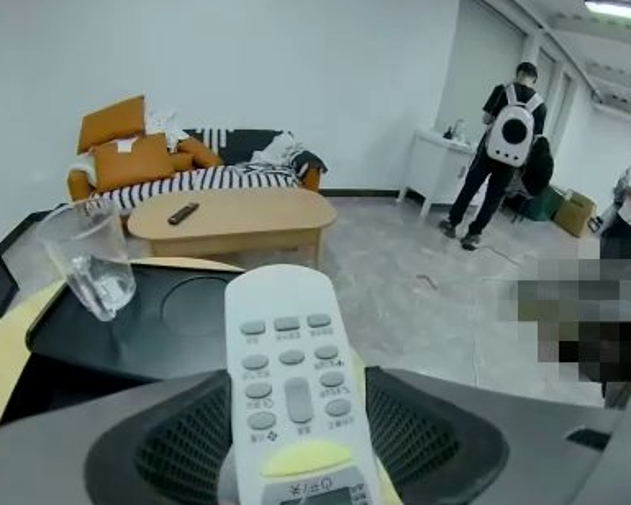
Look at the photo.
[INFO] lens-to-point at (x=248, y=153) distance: 1.9 m
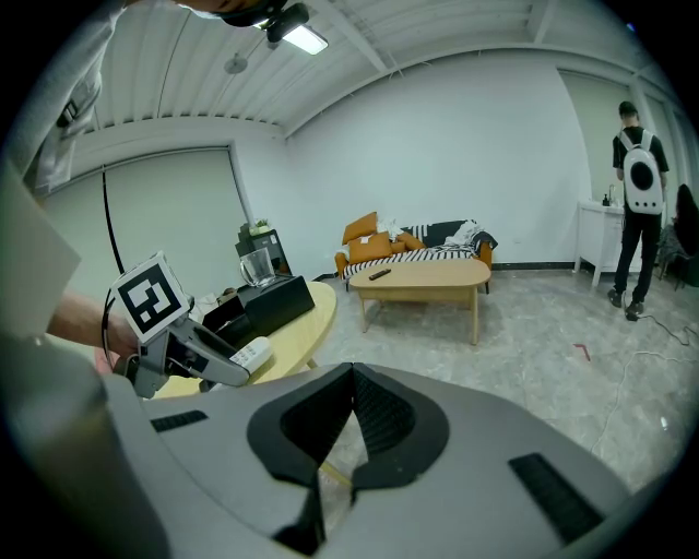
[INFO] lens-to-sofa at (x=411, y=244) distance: 1.9 m
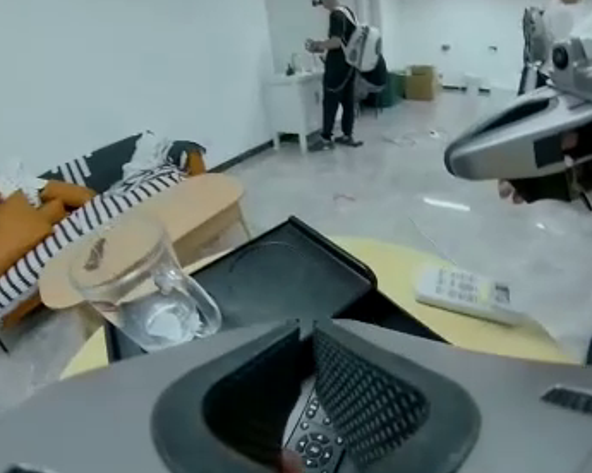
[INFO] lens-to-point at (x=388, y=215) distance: 1.7 m
